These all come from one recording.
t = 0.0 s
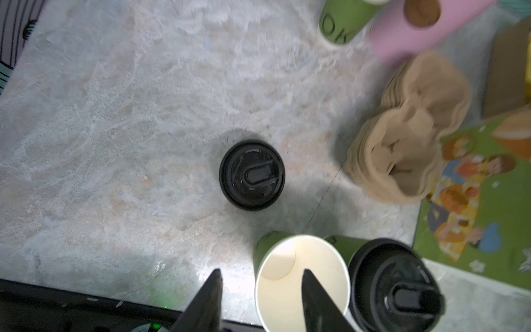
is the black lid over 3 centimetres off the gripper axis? no
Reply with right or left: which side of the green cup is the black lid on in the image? left
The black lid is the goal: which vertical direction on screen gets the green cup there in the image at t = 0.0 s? down
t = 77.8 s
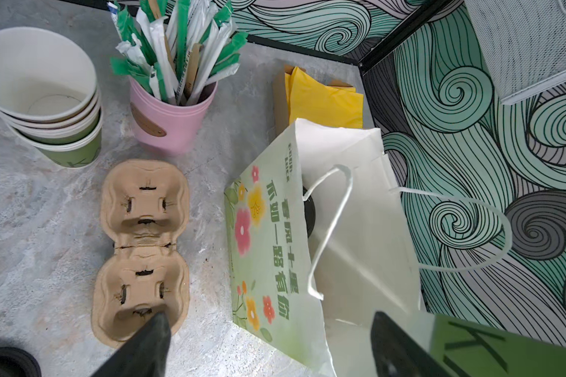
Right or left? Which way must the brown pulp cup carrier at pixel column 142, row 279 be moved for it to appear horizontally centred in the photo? right
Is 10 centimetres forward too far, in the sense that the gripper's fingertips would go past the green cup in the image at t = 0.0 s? no
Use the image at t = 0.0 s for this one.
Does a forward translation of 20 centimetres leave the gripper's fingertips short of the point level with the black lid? no
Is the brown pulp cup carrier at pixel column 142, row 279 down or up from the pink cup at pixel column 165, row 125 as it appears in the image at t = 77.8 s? down
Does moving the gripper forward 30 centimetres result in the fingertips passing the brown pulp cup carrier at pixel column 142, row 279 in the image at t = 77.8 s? yes
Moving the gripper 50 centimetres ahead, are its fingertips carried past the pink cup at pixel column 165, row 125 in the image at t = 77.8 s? yes
